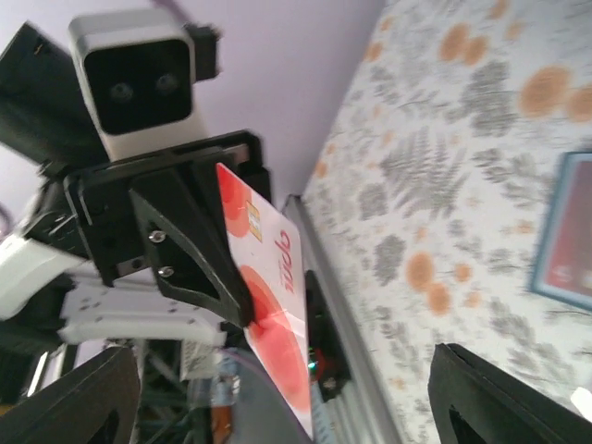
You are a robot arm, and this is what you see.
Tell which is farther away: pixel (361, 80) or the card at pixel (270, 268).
pixel (361, 80)

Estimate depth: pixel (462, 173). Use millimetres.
390 millimetres

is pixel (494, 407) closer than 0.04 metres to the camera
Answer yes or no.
no

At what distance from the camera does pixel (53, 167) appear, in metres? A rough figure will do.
0.25 metres

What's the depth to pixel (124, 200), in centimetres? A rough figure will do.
18 centimetres

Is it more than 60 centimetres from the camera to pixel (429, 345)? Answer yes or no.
no

